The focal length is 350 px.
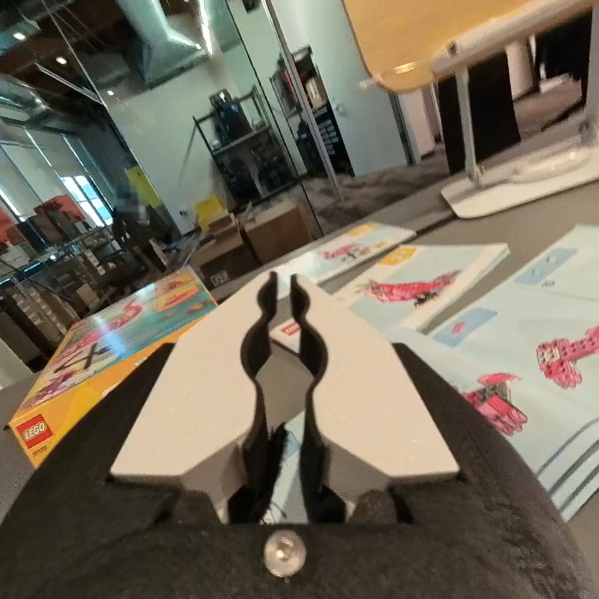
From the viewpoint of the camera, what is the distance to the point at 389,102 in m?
3.960

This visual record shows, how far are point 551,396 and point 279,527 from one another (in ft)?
0.494

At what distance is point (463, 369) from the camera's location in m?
0.185

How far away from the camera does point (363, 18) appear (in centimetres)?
38.5

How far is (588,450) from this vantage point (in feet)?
0.438

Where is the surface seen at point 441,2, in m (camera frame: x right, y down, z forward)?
(0.143, -0.299, 0.377)

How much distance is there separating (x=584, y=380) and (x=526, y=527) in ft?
0.541

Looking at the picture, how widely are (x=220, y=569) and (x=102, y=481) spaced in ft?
0.093

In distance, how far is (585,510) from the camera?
0.136m

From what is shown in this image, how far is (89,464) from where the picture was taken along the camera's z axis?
0.063 m

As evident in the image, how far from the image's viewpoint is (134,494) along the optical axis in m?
0.059

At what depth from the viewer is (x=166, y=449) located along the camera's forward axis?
66mm

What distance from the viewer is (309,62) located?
182.31 inches

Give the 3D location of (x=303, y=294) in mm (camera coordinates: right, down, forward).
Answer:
(1, -1, 124)

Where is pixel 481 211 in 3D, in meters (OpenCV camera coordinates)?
(0.205, -0.098, 0.412)
